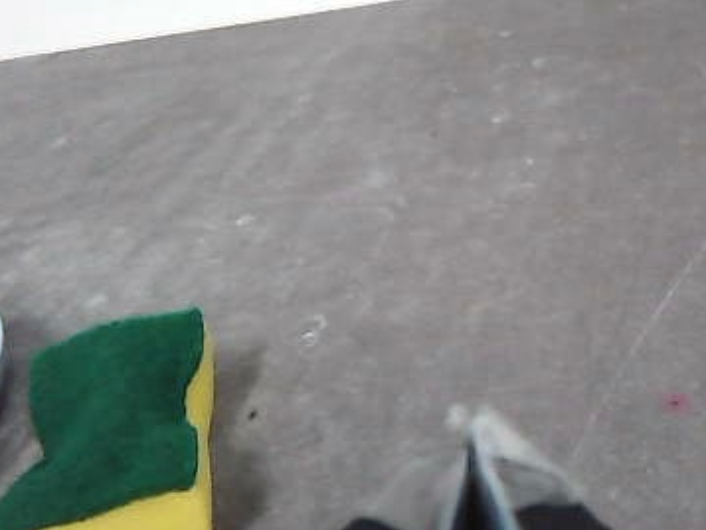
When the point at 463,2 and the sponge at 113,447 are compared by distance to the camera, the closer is the sponge at 113,447.
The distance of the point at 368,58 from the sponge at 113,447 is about 16.9 inches.
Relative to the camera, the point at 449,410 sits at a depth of 12.5 inches.
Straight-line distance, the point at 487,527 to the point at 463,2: 26.1 inches.
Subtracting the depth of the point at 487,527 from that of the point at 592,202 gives 11.9 inches.
